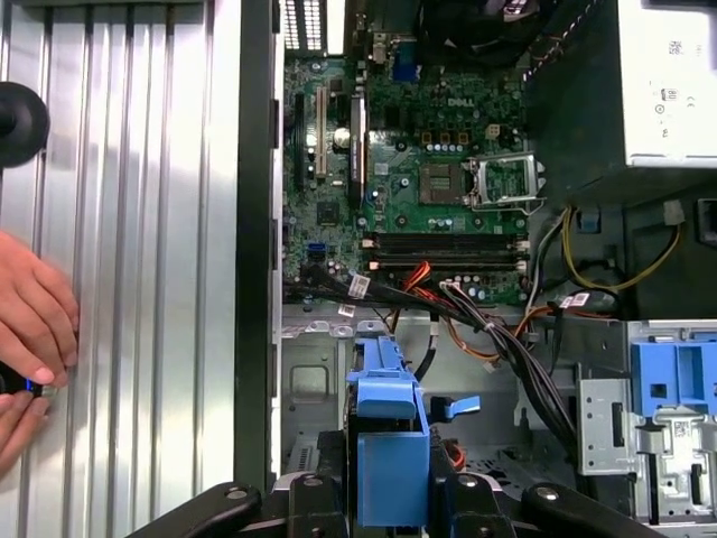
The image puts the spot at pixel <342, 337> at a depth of 28 cm.
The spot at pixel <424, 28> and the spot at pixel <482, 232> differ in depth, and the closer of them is the spot at pixel <424, 28>.
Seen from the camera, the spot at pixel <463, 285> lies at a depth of 42 cm.
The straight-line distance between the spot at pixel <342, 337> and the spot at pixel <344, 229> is 17 cm.
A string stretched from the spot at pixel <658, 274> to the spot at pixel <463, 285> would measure 17 cm.
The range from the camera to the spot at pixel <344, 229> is 43 cm.
